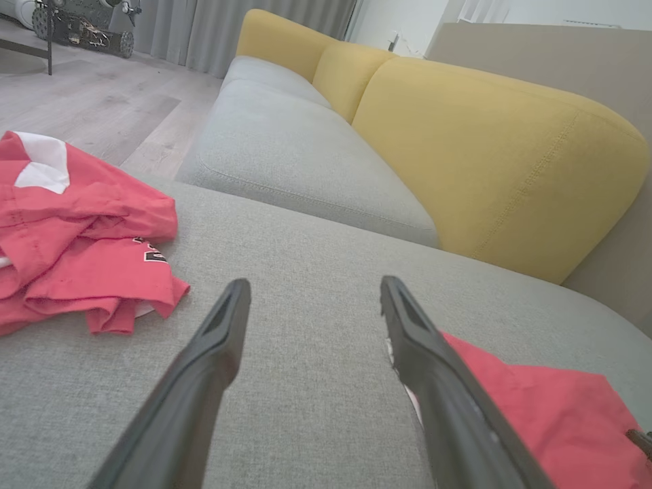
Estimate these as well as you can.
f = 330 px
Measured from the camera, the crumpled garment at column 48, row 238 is 8.0 inches away.
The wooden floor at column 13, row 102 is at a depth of 50.4 inches.
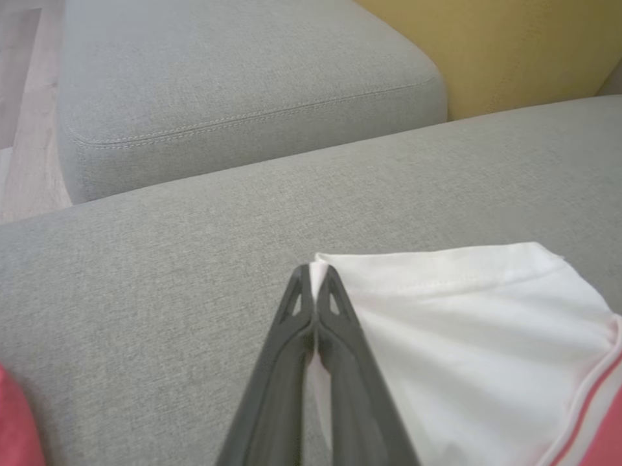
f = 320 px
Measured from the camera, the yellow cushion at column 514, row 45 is 17.6 inches away.
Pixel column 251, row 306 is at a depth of 6.9 inches.
